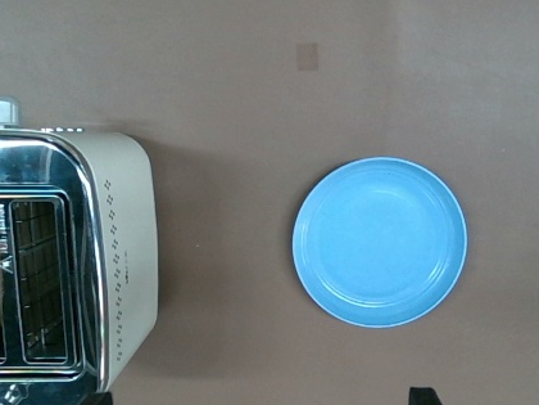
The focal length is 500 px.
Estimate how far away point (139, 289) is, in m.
0.505
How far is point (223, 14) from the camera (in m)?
0.547
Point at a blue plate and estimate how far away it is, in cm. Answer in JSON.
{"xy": [379, 233], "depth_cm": 58.0}
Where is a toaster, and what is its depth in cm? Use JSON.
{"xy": [66, 193], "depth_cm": 39.5}
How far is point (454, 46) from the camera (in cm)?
55.4
